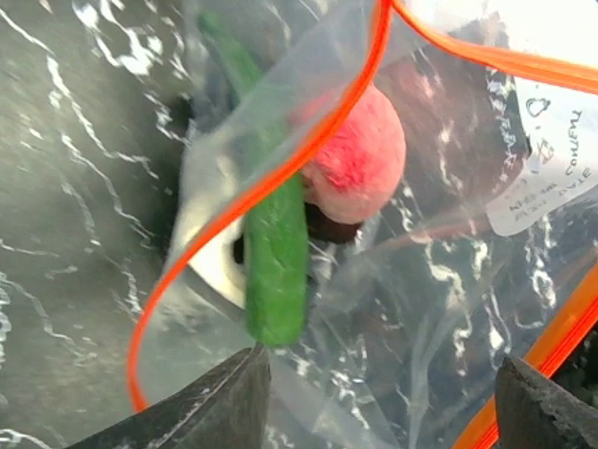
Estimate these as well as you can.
If the gripper were to line up with the long green pepper, would it shift left or right?

left

What's the along-axis gap between the gripper tips and the long green pepper in centimeters? No need to be exact.

~12 centimeters

